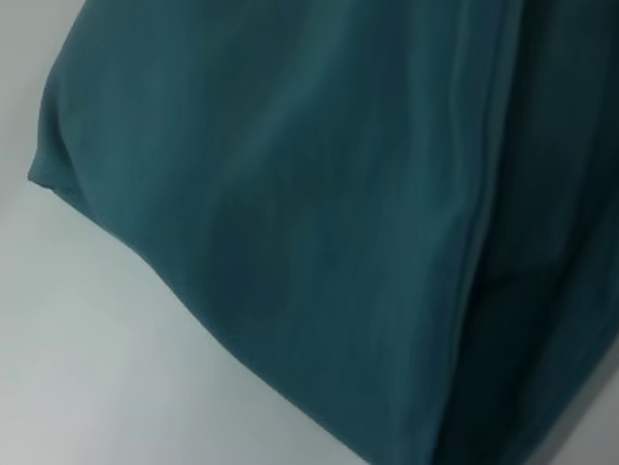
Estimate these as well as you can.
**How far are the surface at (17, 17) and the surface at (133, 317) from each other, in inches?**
approximately 10.8 in

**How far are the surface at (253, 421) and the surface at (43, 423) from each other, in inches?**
approximately 4.3 in

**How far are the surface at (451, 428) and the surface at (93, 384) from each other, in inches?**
approximately 6.5 in

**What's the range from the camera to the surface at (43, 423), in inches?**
approximately 15.2 in

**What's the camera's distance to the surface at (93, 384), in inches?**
approximately 14.9 in

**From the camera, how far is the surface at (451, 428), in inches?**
approximately 10.5 in

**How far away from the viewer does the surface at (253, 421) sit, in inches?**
approximately 12.6 in

